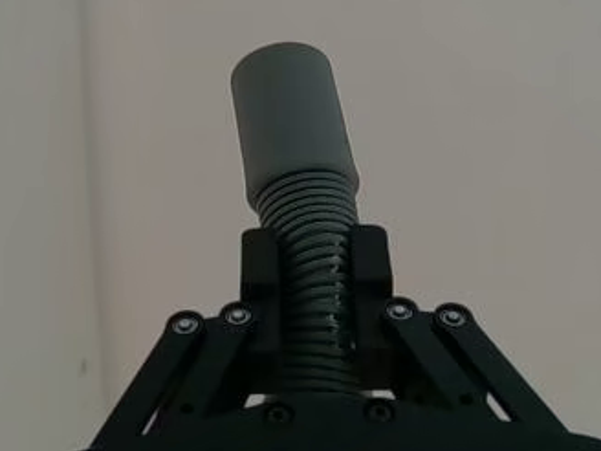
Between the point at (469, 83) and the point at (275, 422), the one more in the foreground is the point at (275, 422).
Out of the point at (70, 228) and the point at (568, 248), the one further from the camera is the point at (568, 248).
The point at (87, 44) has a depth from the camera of 37.0 cm.
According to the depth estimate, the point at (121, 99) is 41.7 cm from the camera.
